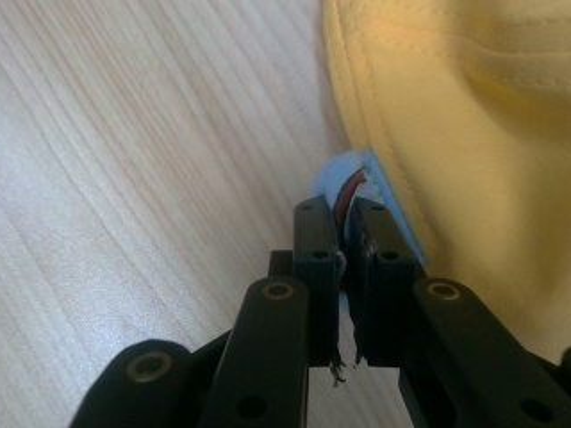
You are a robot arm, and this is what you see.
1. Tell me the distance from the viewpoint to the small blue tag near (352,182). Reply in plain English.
About 10.7 centimeters from the camera.
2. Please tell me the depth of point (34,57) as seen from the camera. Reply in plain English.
11.8 centimeters, roughly.
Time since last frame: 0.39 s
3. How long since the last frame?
0.39 s
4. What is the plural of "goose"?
Geese
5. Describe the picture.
A black gripper is closed around a small blue piece with a reddish-brown mark, beside stitched yellow fabric on a light wood-grain surface.
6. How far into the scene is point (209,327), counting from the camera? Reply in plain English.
Looks like 11.9 centimeters.
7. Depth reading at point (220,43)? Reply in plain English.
The depth is 12.8 centimeters.
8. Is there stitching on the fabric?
Yes, lines of stitching run along it.
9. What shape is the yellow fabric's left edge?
It is a smooth curve.
